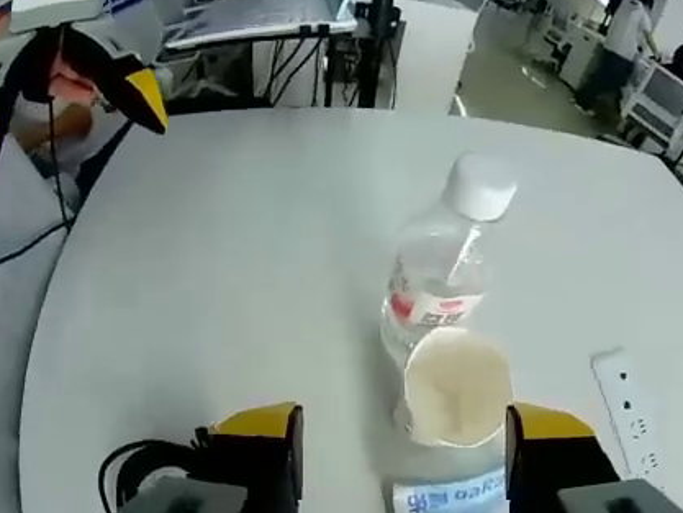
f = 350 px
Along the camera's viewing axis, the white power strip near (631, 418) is 22 centimetres out.
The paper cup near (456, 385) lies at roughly 19 centimetres from the camera.
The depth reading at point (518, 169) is 45 centimetres.
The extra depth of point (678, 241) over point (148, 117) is 22 centimetres.
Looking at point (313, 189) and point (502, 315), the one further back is point (313, 189).
